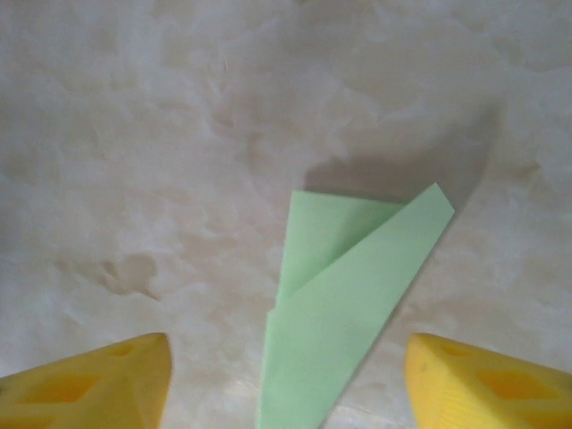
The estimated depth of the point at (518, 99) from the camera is 16.2 centimetres.
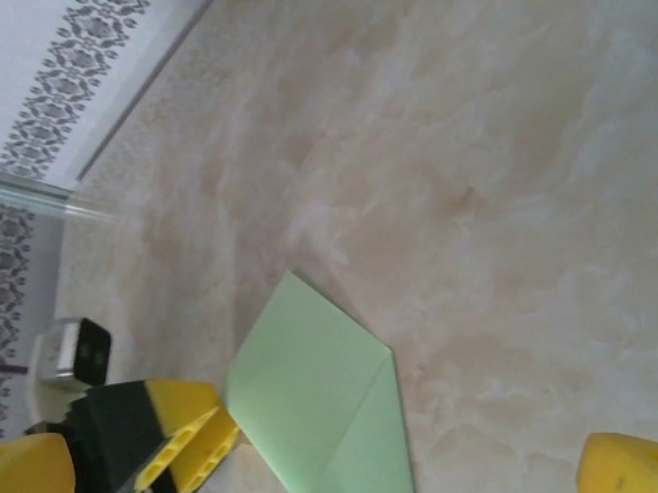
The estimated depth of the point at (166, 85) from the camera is 59.4 centimetres.
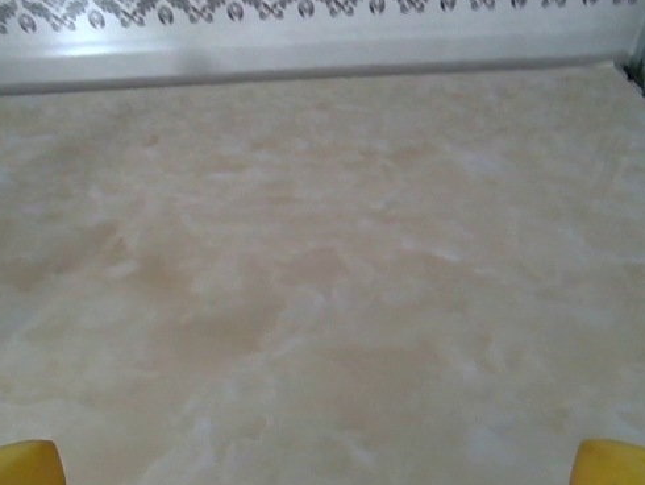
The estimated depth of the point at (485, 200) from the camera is 31.4 centimetres.
